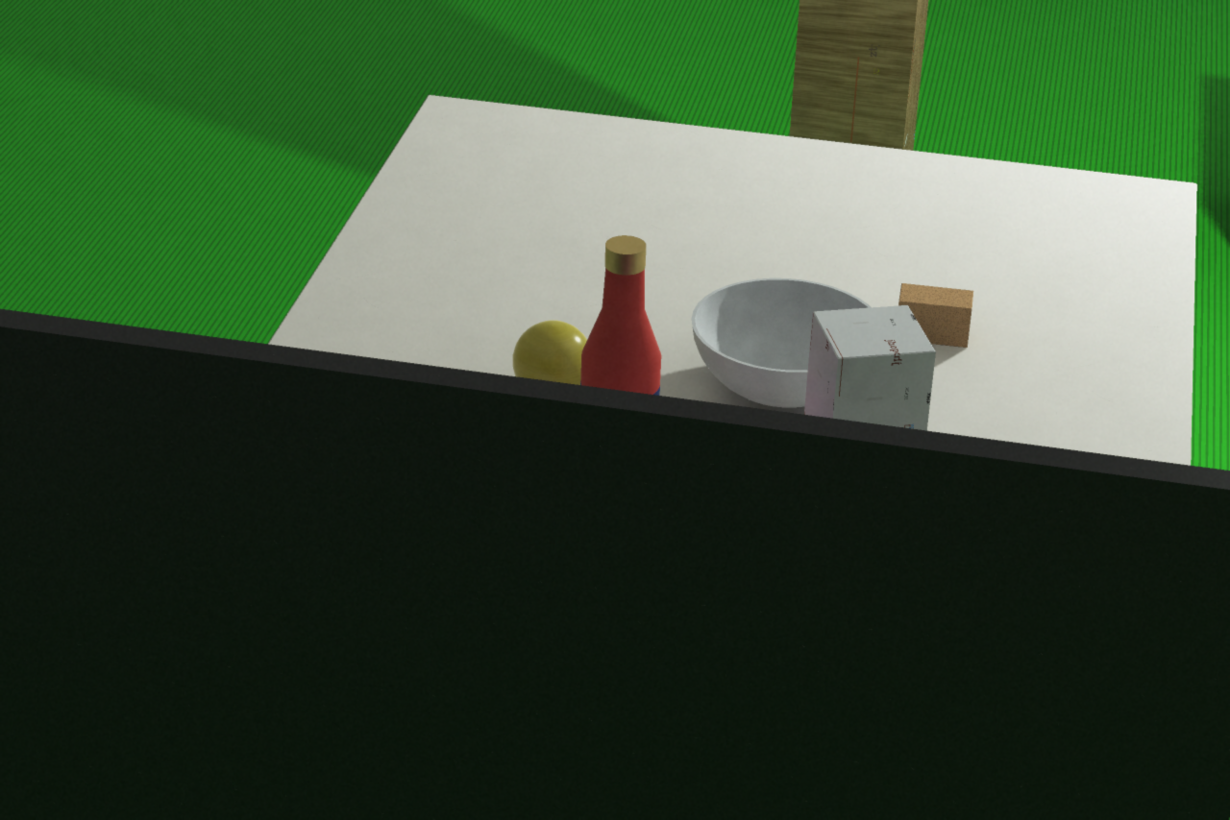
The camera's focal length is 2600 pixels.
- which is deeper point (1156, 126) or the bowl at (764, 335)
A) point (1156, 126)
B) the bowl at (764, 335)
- A) point (1156, 126)
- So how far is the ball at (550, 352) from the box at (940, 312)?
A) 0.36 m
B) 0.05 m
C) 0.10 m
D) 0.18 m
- A) 0.36 m
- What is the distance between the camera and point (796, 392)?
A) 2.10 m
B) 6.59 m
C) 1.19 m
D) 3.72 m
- A) 2.10 m
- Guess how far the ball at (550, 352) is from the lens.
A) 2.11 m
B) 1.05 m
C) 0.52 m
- A) 2.11 m
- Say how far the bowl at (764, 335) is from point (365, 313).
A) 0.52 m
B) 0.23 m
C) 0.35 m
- C) 0.35 m
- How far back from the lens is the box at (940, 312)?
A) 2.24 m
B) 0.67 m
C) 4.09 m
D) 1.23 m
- A) 2.24 m
